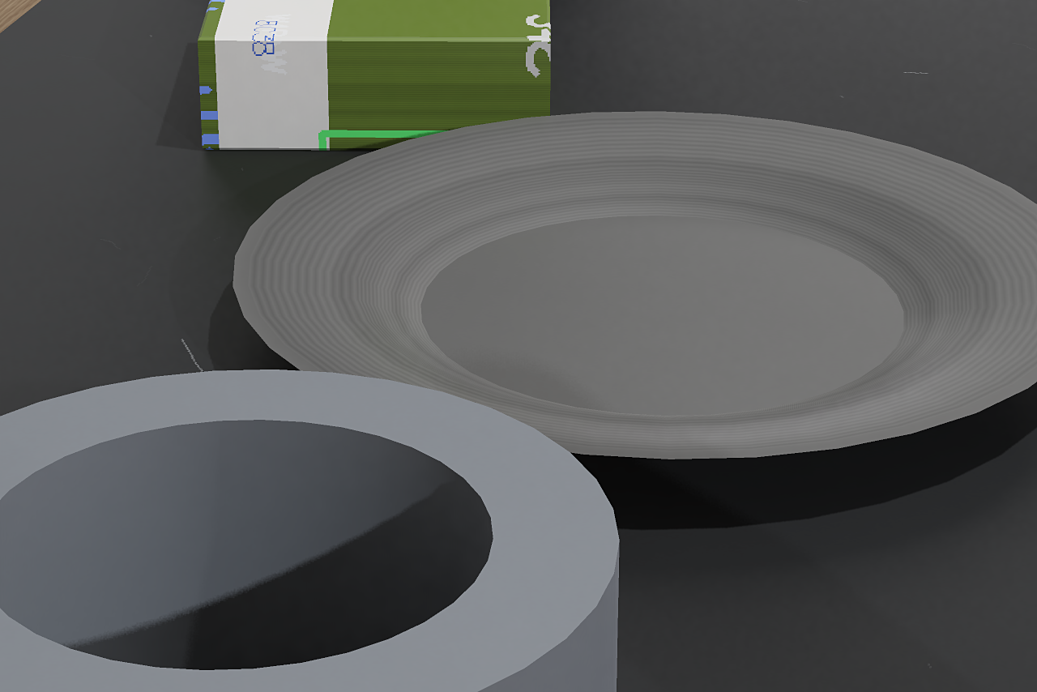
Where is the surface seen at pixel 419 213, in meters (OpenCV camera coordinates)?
(-0.022, -0.029, 0.646)

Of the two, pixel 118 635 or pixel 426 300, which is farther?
pixel 426 300

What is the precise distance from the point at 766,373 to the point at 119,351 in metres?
0.132

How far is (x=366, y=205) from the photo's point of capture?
645 millimetres

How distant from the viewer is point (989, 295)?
60.5cm

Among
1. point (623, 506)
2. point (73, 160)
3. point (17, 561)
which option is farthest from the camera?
point (73, 160)

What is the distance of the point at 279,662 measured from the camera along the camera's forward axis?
488 mm

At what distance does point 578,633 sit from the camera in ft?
1.352

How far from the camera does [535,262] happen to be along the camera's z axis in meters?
0.637

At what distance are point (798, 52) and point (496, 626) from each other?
0.387 m

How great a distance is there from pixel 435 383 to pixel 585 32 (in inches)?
9.44

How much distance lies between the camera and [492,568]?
1.398ft

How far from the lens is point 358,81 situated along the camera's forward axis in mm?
699

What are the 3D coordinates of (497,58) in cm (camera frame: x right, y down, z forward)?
(-0.5, -6.8, 69.7)

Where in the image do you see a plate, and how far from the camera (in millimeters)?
(659,280), 628 millimeters

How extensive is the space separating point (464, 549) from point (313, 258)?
173 mm

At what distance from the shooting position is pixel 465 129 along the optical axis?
0.680 meters
